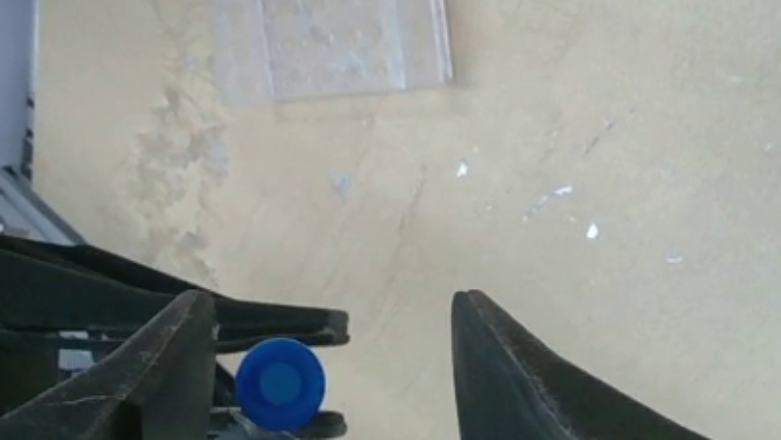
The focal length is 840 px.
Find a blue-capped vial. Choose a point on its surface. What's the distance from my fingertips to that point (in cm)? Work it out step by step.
Where the fingertips would meet: at (332, 304), depth ~ 15.0 cm
Blue-capped vial: at (276, 377), depth ~ 16.0 cm
Forward = object depth - fingertip depth = 16.0 - 15.0 = 1.0 cm
Right of the fingertips ~ -1.1 cm
Down from the fingertips ~ 1.5 cm
Distance = sqrt(forward**2 + right**2 + down**2) = sqrt(1.0**2 + (-1.1)**2 + 1.5**2) = 2.1 cm
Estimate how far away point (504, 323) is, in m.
0.122
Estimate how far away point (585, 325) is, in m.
0.376
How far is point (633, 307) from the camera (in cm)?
35.8
